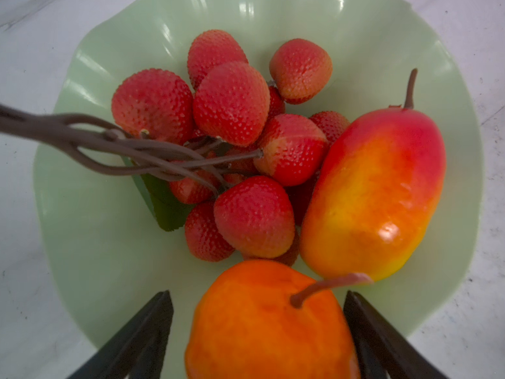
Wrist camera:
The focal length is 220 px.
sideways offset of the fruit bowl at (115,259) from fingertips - left by 3 inches
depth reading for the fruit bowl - 5 inches
